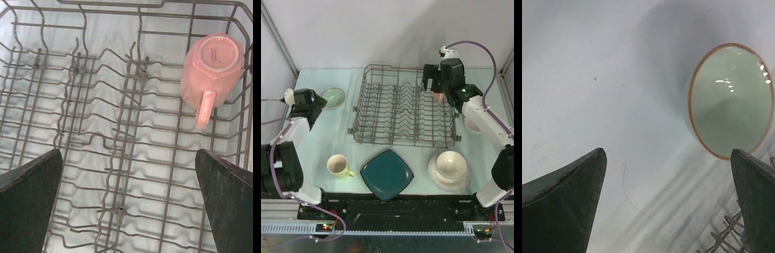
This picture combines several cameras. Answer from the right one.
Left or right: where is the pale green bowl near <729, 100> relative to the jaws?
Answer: right
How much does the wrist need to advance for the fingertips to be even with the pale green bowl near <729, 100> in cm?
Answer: 12.4
